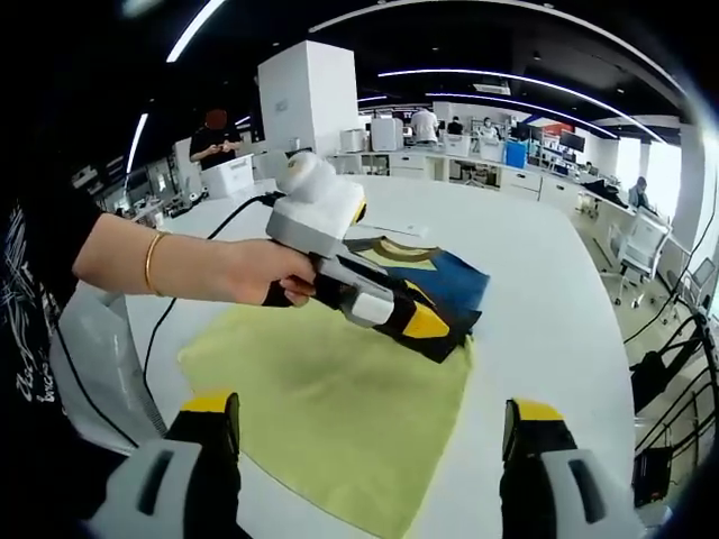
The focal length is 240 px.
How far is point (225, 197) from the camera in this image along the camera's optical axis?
1224mm

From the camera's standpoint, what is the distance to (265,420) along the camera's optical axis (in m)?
0.201

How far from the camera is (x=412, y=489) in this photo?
14.4cm

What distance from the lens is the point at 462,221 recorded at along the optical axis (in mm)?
570

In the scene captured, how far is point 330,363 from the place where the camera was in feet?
0.856

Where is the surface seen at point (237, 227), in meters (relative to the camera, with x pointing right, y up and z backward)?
(-0.437, 0.204, -0.679)

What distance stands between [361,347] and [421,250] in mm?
241

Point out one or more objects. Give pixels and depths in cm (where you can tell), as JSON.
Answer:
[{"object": "template", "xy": [393, 227], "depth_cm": 55.1}, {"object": "white plastic bag", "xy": [90, 348]}, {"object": "garment", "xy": [455, 281], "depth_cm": 36.0}, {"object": "white table", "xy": [561, 292], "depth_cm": 32.4}, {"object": "black cable", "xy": [164, 318]}]

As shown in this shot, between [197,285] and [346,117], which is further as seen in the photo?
[346,117]

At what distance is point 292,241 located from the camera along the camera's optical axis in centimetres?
17.1

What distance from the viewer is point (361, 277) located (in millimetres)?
192

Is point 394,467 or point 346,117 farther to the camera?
point 346,117

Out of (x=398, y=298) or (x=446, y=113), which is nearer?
(x=398, y=298)

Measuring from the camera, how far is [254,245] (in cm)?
16.9

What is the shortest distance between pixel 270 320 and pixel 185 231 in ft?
2.737

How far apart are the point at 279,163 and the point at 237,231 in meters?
1.554

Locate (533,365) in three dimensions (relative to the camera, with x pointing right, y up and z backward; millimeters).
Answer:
(199, -93, -226)

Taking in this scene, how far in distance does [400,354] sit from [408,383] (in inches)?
1.57
